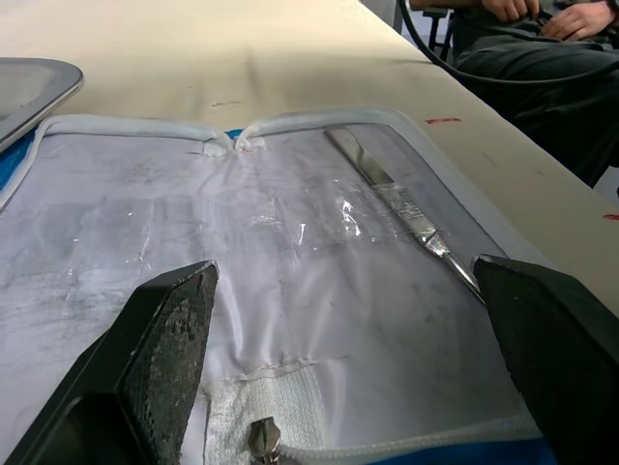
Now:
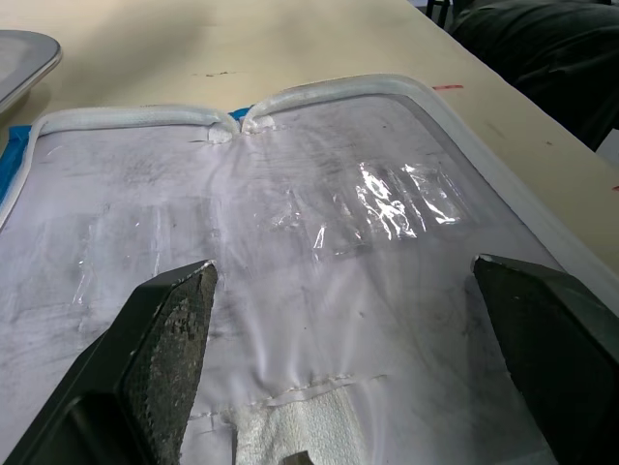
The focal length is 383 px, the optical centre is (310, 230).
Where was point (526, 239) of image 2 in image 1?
[487, 248]
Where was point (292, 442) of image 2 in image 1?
[260, 410]
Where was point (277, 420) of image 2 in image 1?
[247, 393]
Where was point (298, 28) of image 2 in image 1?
[295, 65]
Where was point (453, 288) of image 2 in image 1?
[417, 285]
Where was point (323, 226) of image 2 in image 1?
[303, 225]
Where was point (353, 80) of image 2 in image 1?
[340, 108]
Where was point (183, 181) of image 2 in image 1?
[177, 184]
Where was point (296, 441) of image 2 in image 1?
[263, 409]
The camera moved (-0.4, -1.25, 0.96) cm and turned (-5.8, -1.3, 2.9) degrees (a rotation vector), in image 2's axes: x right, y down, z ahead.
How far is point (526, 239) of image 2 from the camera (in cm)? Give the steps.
Same point in image 1: (487, 248)
Lens distortion: small
Corrected for the turn = (487, 248) rotated by (5.8, 1.3, -2.9) degrees = (498, 200)
Shift in y = 200 - 239 = -39 px
Pixels from centre = 200 - 230 = -30 px
Depth = (focal length * move down - pixels from centre * move ahead) / shift = (383 * (-1.25) - (-30) * 0.96) / (-39) = (-478.75 - (-28.8)) / (-39) = -449.95 / (-39) = 11.5 cm
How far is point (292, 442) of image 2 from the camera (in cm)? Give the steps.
Same point in image 1: (260, 410)
Lens distortion: small
Corrected for the turn = (260, 410) rotated by (5.8, 1.3, -2.9) degrees = (278, 366)
Shift in y = 366 - 442 = -76 px
Pixels from centre = 366 - 230 = 136 px
Depth = (focal length * move down - pixels from centre * move ahead) / shift = (383 * (-1.25) - 136 * 0.96) / (-76) = (-478.75 - 130.56) / (-76) = -609.31 / (-76) = 8.0 cm
